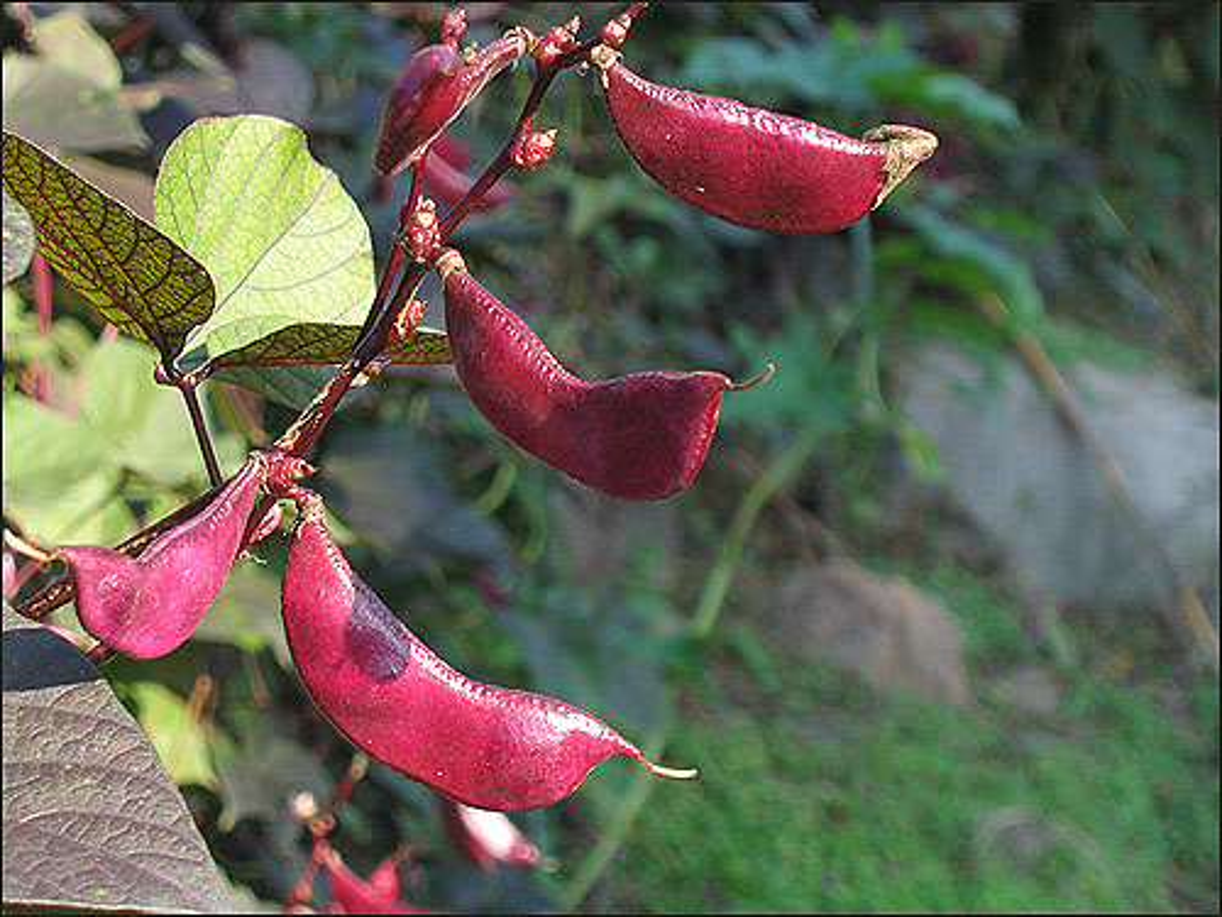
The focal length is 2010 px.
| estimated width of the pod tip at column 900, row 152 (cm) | 1.1 |
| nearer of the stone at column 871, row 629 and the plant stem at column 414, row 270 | plant stem |
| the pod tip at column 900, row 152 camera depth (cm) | 36.7 |
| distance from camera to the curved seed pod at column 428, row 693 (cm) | 37.9 |
